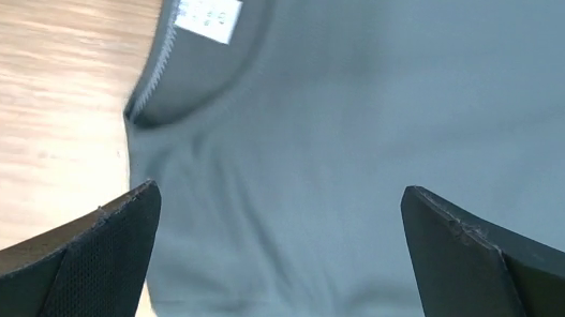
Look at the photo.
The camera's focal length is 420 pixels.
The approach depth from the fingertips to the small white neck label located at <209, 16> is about 13.0 centimeters.
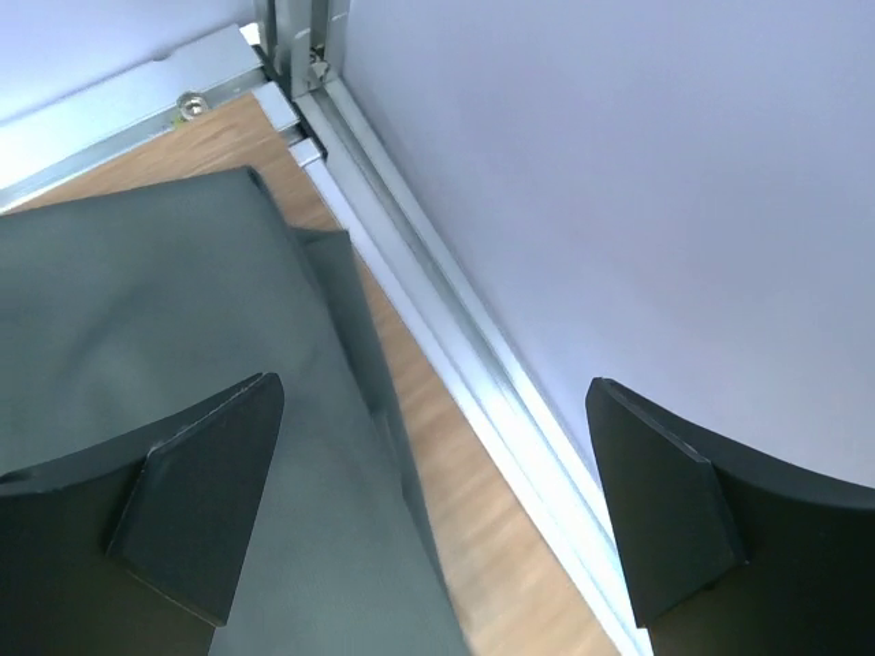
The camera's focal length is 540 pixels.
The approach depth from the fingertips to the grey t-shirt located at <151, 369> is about 2.8 centimeters.
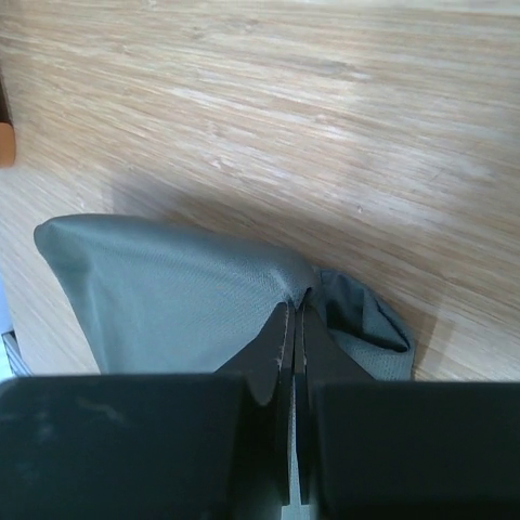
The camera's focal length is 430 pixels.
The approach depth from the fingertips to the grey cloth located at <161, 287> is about 5.1 centimeters.
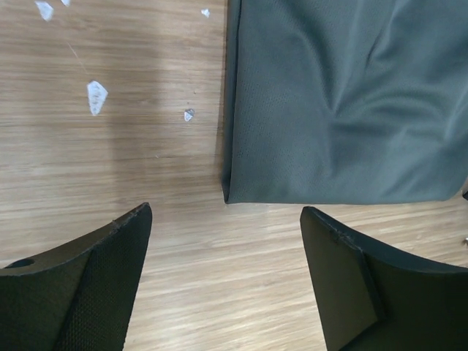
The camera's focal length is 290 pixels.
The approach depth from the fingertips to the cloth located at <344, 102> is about 6.7 centimeters.
